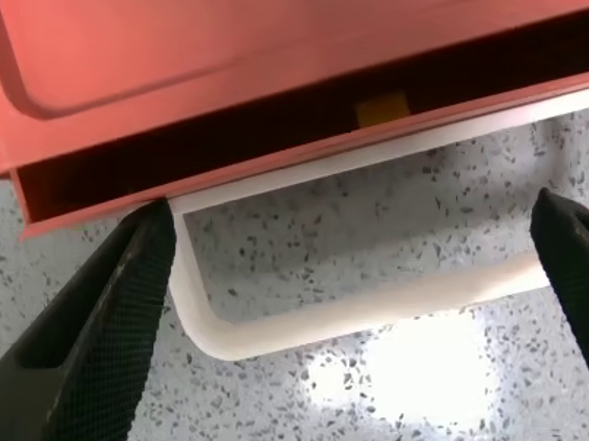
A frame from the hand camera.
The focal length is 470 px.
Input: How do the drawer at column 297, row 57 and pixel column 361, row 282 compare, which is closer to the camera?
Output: the drawer at column 297, row 57
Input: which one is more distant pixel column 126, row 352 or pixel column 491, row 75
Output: pixel column 491, row 75
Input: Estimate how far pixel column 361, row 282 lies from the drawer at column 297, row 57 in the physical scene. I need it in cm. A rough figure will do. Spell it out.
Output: eleven centimetres
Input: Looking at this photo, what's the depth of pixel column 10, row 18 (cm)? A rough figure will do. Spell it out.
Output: eleven centimetres
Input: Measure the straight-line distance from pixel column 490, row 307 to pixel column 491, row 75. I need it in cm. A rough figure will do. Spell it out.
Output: nine centimetres
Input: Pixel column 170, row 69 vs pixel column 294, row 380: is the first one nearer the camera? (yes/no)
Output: yes
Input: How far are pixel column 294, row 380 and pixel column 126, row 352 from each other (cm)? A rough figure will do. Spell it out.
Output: eleven centimetres
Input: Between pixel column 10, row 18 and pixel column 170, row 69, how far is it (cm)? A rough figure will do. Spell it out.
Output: four centimetres
